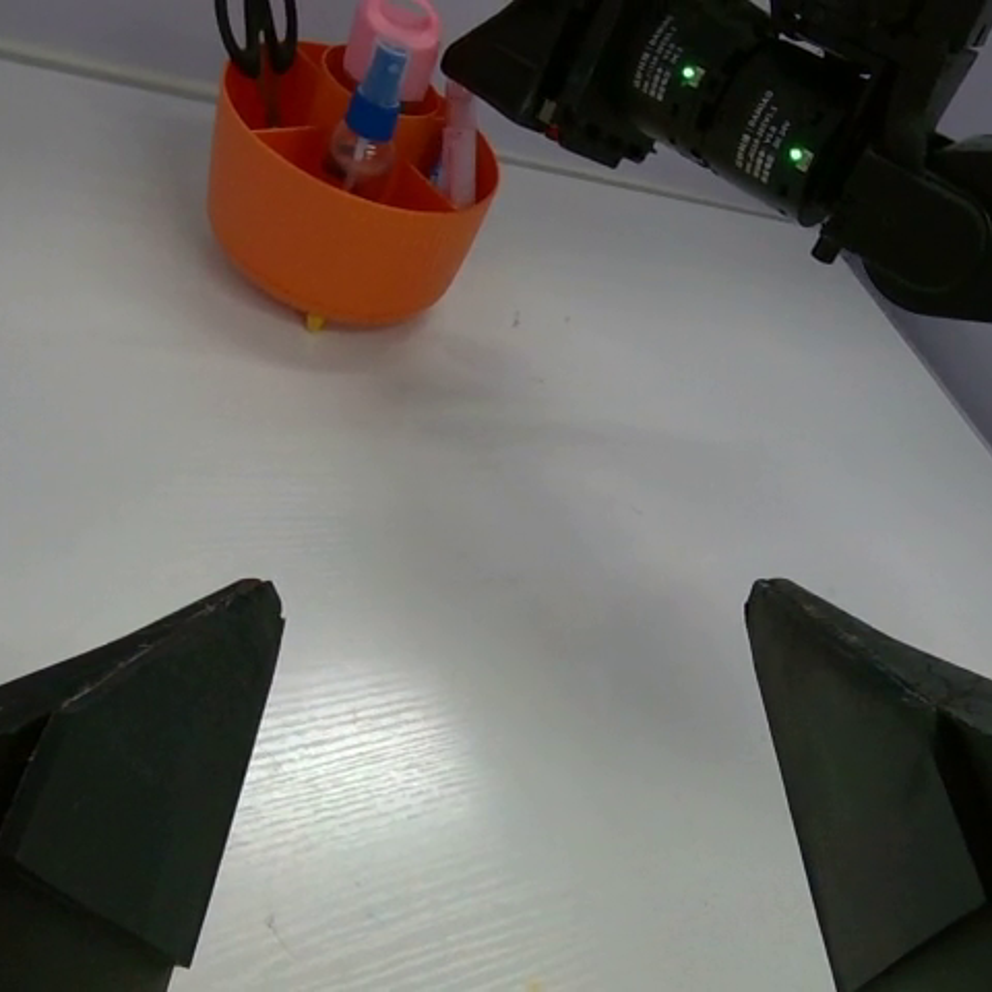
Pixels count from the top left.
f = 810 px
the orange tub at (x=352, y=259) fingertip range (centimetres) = 30.8
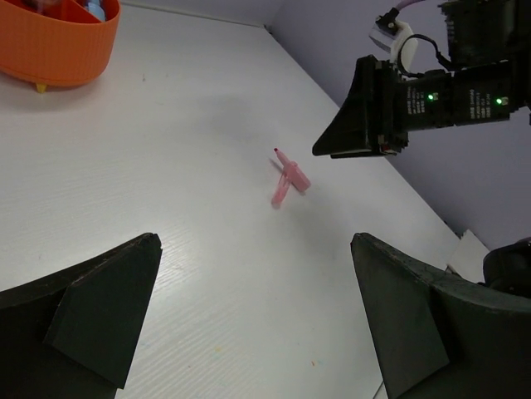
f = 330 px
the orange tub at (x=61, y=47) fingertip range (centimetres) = 32.2
